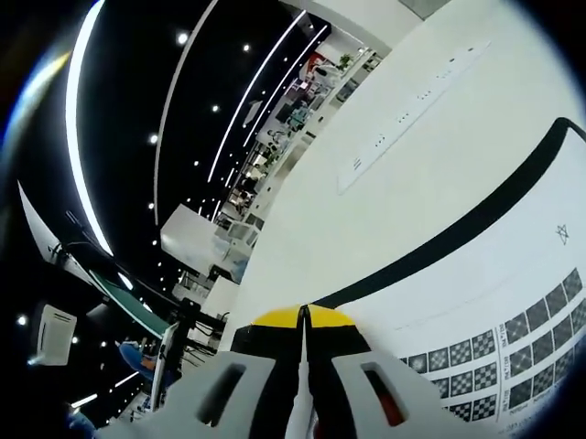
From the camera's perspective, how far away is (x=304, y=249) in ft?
0.804

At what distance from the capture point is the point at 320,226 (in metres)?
0.237

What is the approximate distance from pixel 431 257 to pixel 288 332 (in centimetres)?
7.7

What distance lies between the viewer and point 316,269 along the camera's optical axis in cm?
18.8

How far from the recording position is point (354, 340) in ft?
0.234

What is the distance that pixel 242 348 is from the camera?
63mm

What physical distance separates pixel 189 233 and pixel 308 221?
4.442 metres

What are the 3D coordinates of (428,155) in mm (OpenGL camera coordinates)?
(96, 52, -116)

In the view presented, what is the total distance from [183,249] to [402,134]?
4.621 metres

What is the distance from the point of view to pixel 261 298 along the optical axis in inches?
11.53

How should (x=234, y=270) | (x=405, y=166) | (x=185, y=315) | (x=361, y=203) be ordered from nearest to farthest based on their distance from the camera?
(x=405, y=166) < (x=361, y=203) < (x=185, y=315) < (x=234, y=270)

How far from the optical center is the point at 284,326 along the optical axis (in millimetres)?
83

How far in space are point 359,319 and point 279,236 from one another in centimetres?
32.0

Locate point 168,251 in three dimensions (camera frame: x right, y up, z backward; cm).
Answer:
(-333.3, -70.7, -404.9)

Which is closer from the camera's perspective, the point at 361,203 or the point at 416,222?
the point at 416,222

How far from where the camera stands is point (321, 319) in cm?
9.1

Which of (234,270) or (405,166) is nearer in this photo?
(405,166)

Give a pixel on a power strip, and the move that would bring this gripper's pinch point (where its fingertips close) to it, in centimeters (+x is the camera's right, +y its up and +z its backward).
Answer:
[411,109], offset (12.3, 19.3, -4.1)
